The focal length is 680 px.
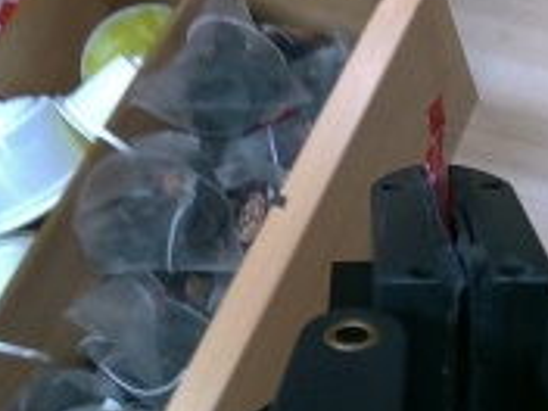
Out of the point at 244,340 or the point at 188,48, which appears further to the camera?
the point at 188,48

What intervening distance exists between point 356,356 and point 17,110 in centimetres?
20.3

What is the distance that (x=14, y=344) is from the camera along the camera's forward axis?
8.47 inches

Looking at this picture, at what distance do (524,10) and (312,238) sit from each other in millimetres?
143

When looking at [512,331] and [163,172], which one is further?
[163,172]

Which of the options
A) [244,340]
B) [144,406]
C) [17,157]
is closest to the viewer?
[244,340]

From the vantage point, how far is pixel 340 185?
0.18m

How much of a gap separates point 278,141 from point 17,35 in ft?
0.38

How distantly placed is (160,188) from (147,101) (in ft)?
0.09

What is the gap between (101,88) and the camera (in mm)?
244

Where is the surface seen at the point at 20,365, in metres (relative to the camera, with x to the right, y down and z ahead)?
(-0.074, 0.048, 0.218)

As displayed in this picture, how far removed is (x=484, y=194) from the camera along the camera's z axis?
0.10 metres

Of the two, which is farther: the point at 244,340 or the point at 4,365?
the point at 4,365

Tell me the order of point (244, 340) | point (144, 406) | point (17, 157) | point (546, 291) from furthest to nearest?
point (17, 157) → point (144, 406) → point (244, 340) → point (546, 291)

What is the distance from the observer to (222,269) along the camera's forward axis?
7.95 inches

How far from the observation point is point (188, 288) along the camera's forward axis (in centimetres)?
20.6

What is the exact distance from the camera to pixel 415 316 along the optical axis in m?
0.08

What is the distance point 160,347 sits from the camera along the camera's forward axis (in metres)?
0.21

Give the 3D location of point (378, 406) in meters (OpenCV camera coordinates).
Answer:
(0.010, 0.018, 0.061)

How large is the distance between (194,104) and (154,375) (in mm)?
80

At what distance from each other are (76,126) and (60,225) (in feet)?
0.14

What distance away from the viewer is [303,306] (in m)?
0.19

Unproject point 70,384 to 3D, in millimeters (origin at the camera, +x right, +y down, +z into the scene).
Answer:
(-59, 53, 216)
